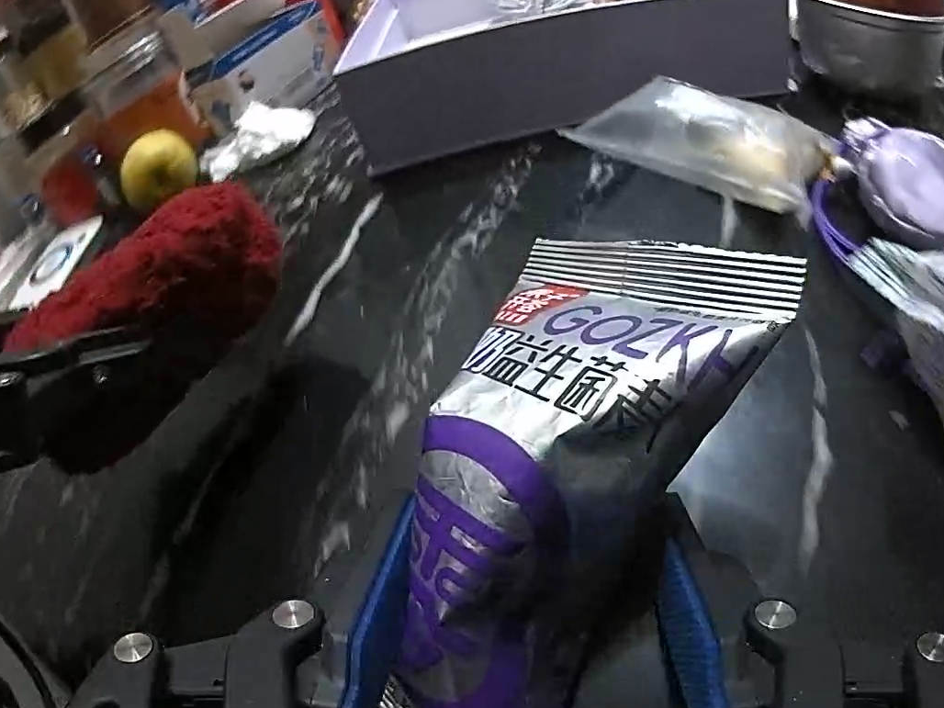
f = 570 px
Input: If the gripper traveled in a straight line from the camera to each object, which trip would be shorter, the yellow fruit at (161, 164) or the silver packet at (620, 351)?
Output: The silver packet.
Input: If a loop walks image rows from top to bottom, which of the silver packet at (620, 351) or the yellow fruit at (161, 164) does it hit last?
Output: The silver packet.
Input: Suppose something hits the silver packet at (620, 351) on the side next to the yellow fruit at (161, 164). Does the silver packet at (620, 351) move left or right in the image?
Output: Right.
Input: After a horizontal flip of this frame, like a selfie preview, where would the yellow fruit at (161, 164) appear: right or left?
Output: Right.
